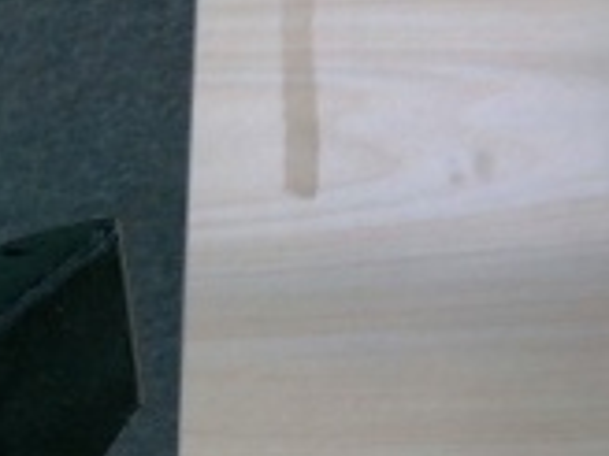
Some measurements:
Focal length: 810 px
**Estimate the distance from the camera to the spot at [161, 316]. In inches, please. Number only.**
36.4

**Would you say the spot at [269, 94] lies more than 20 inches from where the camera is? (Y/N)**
N

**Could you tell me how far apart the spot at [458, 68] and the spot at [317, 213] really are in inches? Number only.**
2.4

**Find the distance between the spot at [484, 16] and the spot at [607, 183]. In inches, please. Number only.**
2.5

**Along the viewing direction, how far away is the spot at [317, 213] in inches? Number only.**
9.3

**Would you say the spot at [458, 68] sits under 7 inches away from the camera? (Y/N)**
N

